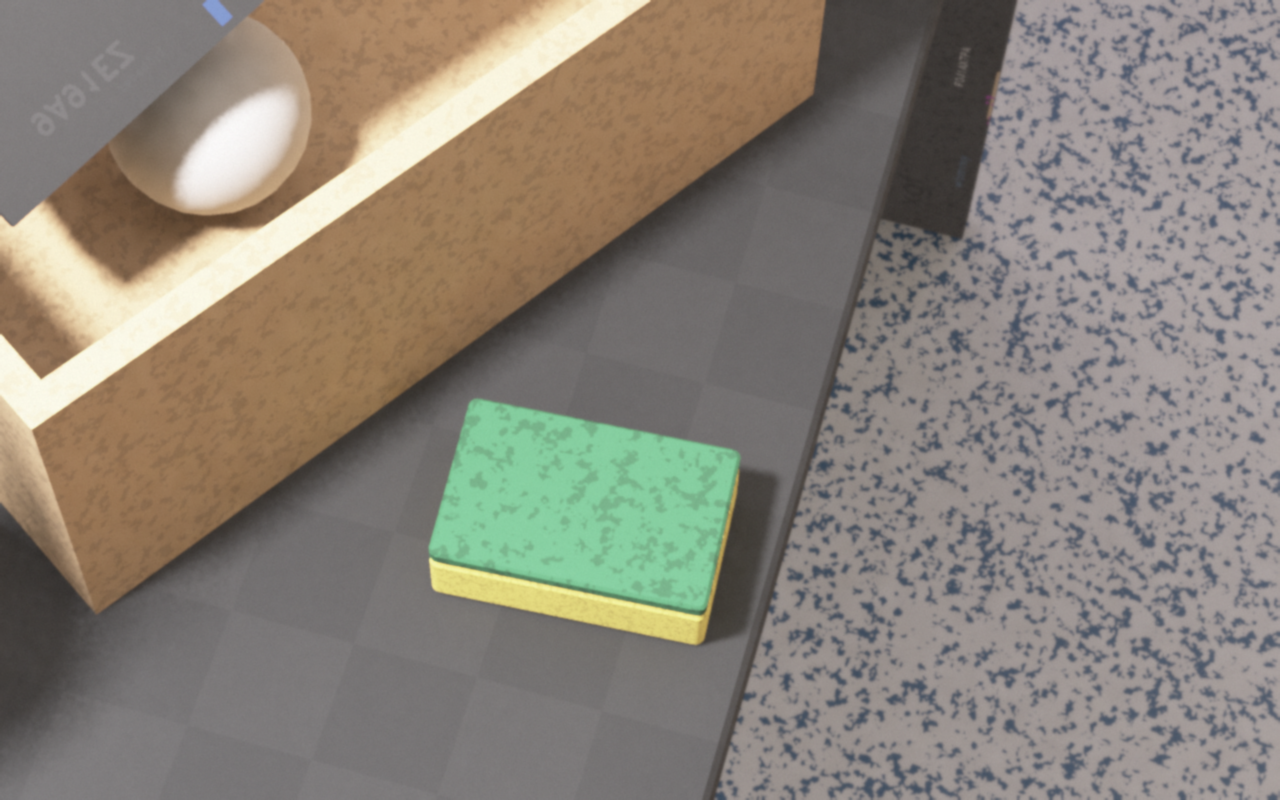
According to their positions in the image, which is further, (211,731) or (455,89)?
(455,89)

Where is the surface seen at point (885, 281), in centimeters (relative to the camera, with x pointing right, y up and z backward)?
(17.2, 8.3, -199.2)

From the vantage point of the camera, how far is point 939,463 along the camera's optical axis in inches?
75.72

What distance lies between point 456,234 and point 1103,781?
41.74 inches

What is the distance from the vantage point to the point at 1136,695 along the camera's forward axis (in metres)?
1.844

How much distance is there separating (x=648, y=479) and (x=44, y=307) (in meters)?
0.210

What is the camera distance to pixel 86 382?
773 millimetres

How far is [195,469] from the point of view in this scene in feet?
2.785

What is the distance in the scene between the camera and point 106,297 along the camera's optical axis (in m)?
0.922

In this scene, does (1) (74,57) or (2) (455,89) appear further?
(2) (455,89)

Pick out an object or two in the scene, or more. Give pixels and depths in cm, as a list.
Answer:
- sponge [584,521]: 85.9 cm

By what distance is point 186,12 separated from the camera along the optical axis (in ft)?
2.785

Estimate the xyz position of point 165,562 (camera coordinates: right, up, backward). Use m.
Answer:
(-0.147, -0.050, -0.879)

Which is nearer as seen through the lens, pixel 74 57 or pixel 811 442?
pixel 74 57

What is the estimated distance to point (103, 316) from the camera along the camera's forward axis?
0.919 meters

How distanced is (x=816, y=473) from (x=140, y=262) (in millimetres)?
1033

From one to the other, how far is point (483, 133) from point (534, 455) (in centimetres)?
10.5

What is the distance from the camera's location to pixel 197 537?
88.2 cm
